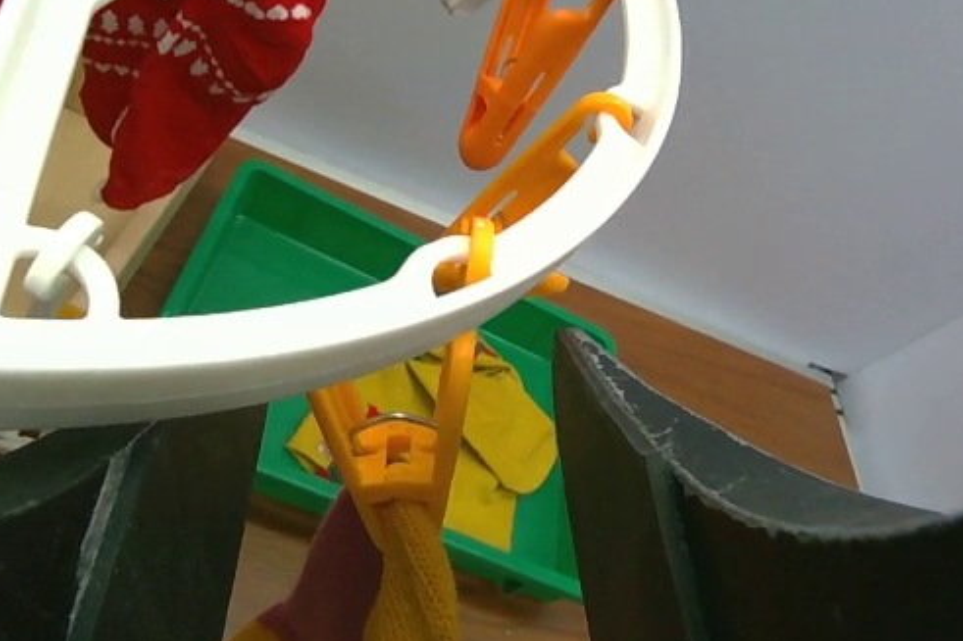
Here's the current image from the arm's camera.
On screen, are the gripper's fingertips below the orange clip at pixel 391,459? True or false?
false
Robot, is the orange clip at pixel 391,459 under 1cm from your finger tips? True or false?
false
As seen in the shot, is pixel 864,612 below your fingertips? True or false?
true
